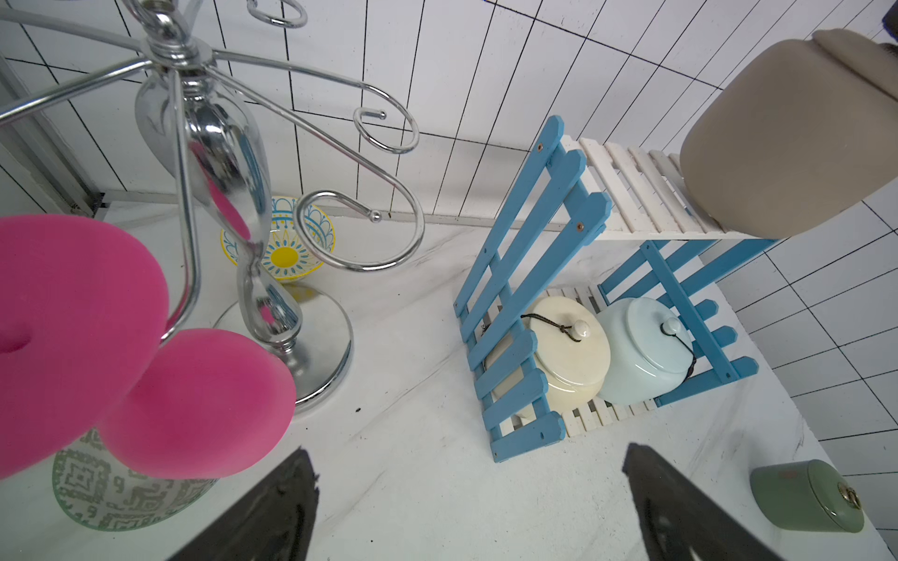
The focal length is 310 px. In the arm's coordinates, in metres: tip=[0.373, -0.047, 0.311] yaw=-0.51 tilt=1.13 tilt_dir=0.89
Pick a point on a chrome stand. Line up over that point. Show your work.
Chrome stand: at (214, 145)
Where the gripper would land: (368, 507)
Error right in the image ≈ -0.120 m
Error up in the image ≈ 0.125 m
Image right, in the arm's axes = (cos(yaw), sin(yaw)) = (cos(-0.51), sin(-0.51)) = (0.873, -0.488)
Image up, in the arm's axes = (-sin(yaw), cos(yaw)) = (0.488, 0.873)
Move = error right · image right + error up · image up = -0.120 · (0.873, -0.488) + 0.125 · (0.488, 0.873) = (-0.044, 0.168) m
New position = tip + move = (0.373, -0.047) + (-0.044, 0.168) = (0.329, 0.121) m
Length of the move = √((-0.044)² + 0.168²) = 0.174 m
Lined up before moving (within 0.02 m)? 0.174 ≥ 0.02, so no
